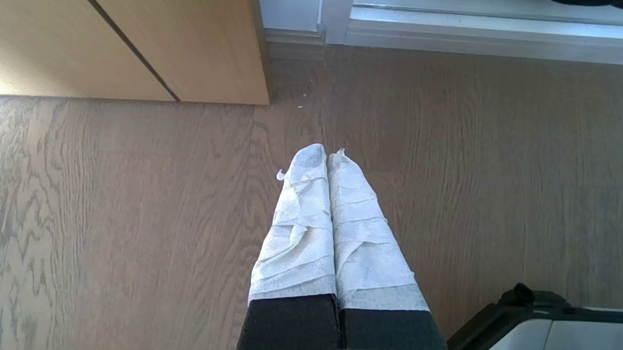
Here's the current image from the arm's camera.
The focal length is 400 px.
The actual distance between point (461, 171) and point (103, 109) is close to 62.7 cm.
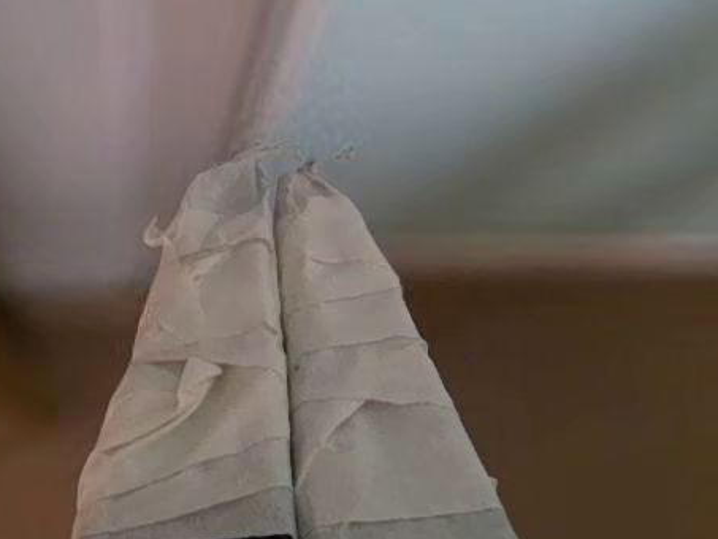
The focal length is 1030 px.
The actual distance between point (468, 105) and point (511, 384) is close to 40.5 cm.
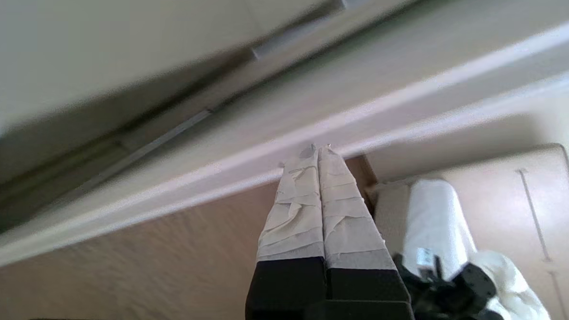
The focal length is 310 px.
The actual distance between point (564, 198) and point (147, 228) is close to 211.8 cm.
